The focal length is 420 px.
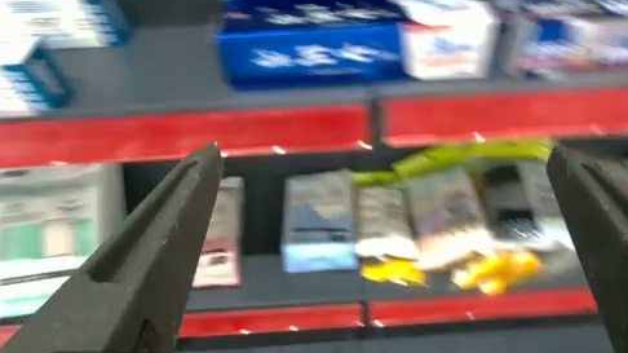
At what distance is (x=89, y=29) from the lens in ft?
1.427

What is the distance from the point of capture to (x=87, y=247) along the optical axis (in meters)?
0.726

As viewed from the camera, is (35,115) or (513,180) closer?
(35,115)

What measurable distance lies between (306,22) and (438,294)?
19.12 inches

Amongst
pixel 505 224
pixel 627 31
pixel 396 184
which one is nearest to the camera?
pixel 627 31

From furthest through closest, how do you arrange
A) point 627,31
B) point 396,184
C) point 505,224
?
1. point 396,184
2. point 505,224
3. point 627,31

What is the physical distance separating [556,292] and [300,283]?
0.400m

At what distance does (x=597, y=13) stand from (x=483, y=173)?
1.325 feet

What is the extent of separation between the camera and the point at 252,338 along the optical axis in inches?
38.86

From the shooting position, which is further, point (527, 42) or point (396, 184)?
point (396, 184)

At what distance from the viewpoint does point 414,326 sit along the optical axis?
0.977m

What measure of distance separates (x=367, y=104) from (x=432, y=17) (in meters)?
0.088

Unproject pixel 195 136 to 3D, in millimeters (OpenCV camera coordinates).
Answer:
(-105, -35, 387)

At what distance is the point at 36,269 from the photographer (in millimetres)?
728

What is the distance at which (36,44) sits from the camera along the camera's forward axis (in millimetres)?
363

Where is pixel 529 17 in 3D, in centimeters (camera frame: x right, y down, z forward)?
(17.5, -13.0, 33.5)

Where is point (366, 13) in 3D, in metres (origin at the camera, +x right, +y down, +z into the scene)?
(0.043, -0.136, 0.354)

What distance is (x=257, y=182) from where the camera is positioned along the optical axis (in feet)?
2.717

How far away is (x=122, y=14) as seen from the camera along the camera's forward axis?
0.446m

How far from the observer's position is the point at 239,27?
13.99 inches

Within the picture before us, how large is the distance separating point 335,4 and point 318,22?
5.5 cm

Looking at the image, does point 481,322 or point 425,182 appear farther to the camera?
point 481,322

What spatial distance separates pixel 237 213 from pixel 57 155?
0.378 meters
